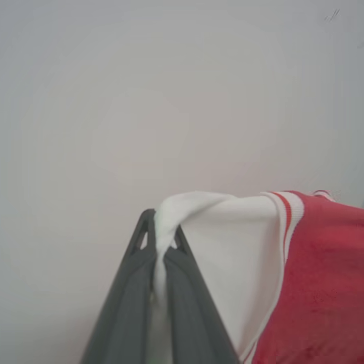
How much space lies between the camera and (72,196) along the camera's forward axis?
316 mm

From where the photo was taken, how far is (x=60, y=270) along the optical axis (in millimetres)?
325

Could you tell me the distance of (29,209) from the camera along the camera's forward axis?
0.296m

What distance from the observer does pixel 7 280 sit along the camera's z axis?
29.8cm

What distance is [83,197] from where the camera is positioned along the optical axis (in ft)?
1.058

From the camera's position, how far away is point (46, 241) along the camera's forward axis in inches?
12.21

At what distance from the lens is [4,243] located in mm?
289
